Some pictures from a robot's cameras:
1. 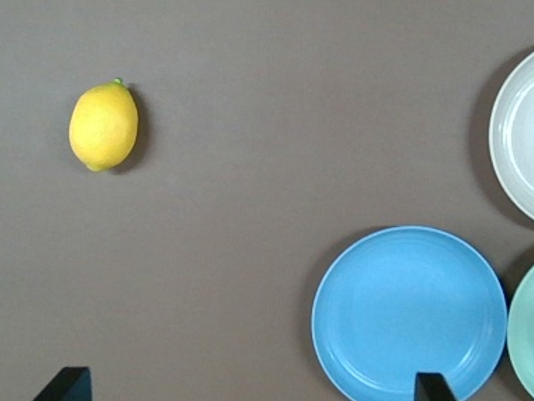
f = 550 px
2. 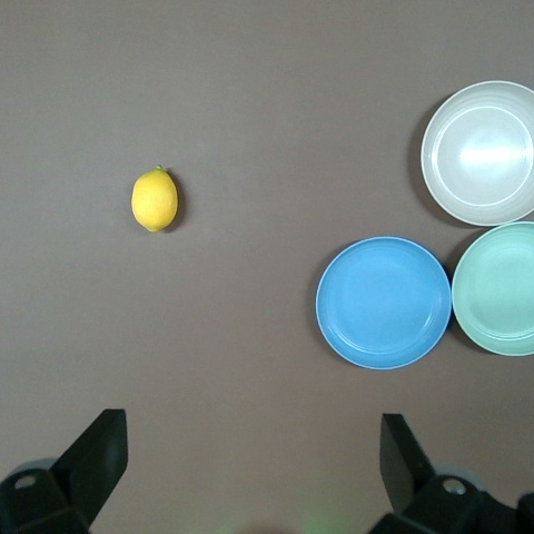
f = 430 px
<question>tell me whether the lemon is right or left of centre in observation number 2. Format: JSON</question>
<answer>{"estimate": "left"}</answer>
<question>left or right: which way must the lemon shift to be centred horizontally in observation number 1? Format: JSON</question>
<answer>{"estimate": "right"}</answer>
